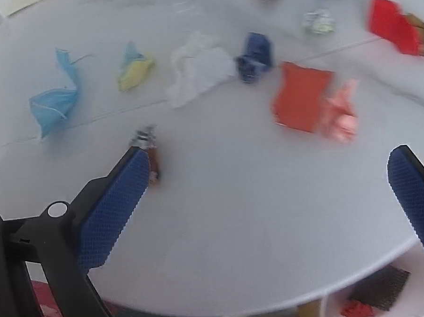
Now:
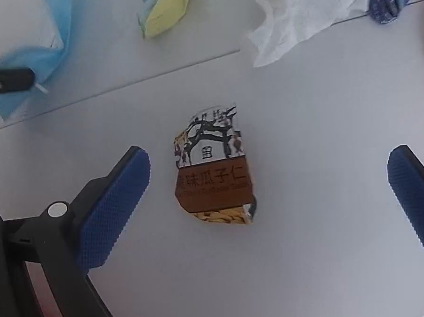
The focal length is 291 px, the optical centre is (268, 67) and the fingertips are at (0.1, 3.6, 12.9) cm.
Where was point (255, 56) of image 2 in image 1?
[171, 102]
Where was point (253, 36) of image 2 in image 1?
[168, 91]
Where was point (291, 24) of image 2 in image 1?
[191, 84]
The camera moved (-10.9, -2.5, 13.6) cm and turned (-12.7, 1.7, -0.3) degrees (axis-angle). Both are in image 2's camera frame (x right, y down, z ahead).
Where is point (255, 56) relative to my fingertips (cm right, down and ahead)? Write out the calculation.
Same point in image 1: (171, 102)
Lens distortion: small
Without the rotation = (171, 102) rotated by (12.7, -1.7, 0.3) degrees = (161, 37)
Disparity in x = 161 - 255 = -94 px
Pixels from centre = 161 - 268 = -107 px
Depth = (focal length × move right - pixels from centre × move ahead) / disparity = (291 × (-10.9) - (-107) × 13.6) / (-94) = (-3171.9 - (-1455.2)) / (-94) = -1716.7 / (-94) = 18.3 cm
Right of the camera = (x - centre x) × depth / focal length = (255 - 268) × 18.3 / 291 = -0.8 cm
Down from the camera = (y - centre y) × depth / focal length = (56 - 67) × 18.3 / 291 = -0.7 cm
From the fingertips = (right, down, depth) - fingertips = (-0.8, -0.7, 18.3) - (0.1, 3.6, 12.9) = (-0.9, -4.3, 5.4) cm
Between the fingers? no
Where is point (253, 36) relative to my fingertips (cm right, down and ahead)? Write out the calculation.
Same point in image 1: (168, 91)
Lens distortion: too large to triangulate
Estimated depth ≈ 16.8 cm
Right of the camera = (x - centre x) × depth / focal length = (253 - 268) × 16.8 / 291 = -0.9 cm
Down from the camera = (y - centre y) × depth / focal length = (36 - 67) × 16.8 / 291 = -1.8 cm
From the fingertips = (right, down, depth) - fingertips = (-0.9, -1.8, 16.8) - (0.1, 3.6, 12.9) = (-1.0, -5.4, 3.9) cm
Between the fingers? no
